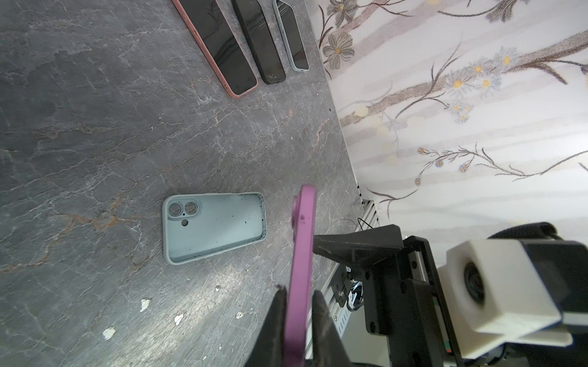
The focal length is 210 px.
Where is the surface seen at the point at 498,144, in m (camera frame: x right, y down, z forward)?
(0.544, -0.095, 0.565)

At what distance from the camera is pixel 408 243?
182 millimetres

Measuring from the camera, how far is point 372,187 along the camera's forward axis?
78.6cm

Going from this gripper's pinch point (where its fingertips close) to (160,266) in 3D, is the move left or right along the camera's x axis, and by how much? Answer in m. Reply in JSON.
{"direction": "left", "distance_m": 0.154}

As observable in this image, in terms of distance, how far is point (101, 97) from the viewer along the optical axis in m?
0.21

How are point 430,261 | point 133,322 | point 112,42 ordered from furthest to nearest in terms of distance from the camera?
point 112,42
point 133,322
point 430,261

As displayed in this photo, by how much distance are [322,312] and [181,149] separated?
260mm

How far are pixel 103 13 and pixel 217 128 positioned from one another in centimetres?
15.6

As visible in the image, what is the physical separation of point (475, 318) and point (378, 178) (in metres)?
0.70

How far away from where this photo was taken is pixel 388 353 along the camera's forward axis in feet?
0.53

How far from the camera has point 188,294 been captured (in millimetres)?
242

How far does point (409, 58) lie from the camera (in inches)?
23.71

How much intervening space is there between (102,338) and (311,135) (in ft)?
1.52

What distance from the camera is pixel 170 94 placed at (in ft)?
0.86

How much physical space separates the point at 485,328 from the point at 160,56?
37.3cm

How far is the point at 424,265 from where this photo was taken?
0.553ft

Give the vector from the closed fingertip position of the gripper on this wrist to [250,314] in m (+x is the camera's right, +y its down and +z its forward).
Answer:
(-0.074, 0.134, 0.210)

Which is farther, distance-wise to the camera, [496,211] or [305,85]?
[496,211]

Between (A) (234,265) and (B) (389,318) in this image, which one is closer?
(B) (389,318)

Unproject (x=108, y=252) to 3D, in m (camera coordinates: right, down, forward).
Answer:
(-0.183, 0.063, 0.194)

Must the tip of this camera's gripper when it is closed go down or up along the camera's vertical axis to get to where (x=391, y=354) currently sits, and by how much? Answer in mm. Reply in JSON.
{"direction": "down", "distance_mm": 73}

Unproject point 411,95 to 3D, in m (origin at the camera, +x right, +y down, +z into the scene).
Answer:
(0.339, -0.246, 0.630)

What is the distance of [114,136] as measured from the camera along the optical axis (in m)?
0.21

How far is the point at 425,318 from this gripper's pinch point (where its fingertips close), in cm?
10.7

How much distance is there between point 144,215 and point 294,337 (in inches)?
8.98

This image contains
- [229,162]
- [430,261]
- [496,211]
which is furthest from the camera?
[496,211]

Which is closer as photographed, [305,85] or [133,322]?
[133,322]
